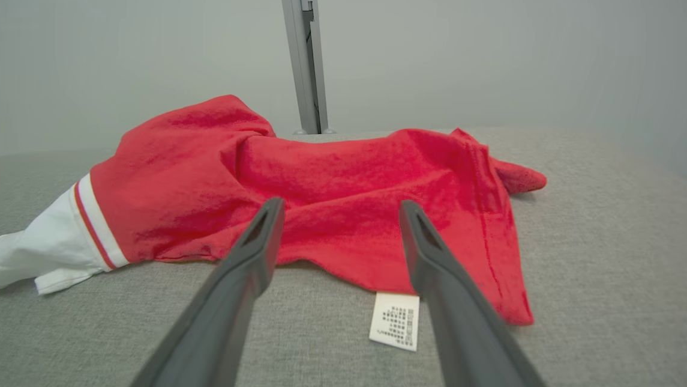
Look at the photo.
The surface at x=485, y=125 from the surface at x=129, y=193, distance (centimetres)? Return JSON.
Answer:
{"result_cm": 67.2}
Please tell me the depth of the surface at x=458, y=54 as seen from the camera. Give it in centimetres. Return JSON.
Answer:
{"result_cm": 58.0}
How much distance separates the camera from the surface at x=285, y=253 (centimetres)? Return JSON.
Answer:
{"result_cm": 19.8}
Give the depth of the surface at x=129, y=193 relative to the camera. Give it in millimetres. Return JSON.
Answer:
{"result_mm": 204}
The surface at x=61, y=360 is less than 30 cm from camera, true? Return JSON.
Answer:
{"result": true}
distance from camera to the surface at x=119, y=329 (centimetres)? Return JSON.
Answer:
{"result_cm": 16.6}
